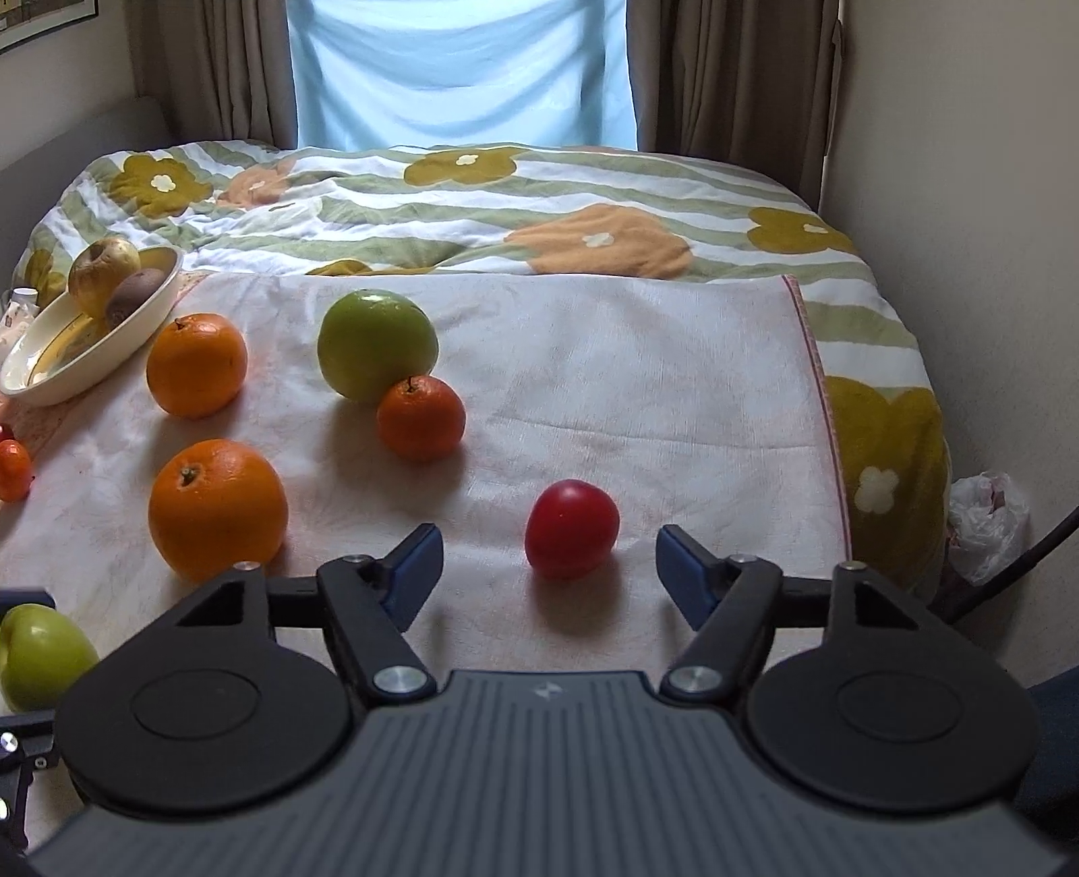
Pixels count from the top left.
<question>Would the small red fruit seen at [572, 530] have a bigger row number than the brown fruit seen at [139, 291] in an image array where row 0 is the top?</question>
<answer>Yes</answer>
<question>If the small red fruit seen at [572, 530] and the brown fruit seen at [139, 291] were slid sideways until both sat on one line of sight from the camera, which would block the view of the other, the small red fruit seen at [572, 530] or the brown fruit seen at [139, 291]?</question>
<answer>The small red fruit</answer>
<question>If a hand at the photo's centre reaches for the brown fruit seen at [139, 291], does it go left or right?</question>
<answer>Left</answer>
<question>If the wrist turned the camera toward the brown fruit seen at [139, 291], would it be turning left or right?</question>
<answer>Left</answer>
